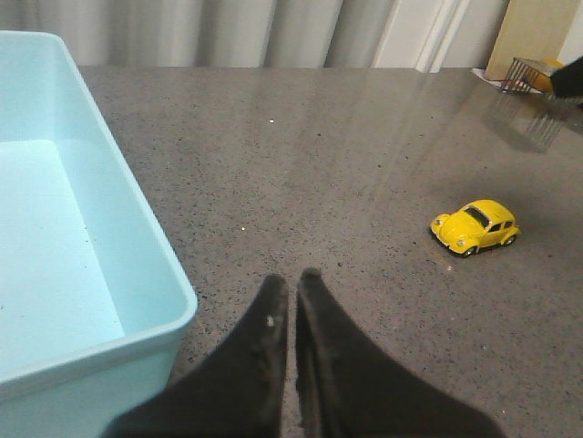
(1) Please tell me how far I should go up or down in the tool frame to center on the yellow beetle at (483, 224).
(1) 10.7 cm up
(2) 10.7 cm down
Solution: 2
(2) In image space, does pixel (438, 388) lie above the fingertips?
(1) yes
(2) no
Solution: 2
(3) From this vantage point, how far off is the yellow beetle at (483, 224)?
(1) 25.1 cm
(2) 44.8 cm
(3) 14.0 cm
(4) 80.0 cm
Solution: 2
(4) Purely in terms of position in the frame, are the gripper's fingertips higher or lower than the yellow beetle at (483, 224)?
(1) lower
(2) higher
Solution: 1
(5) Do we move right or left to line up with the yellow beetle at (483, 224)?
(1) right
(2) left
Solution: 1
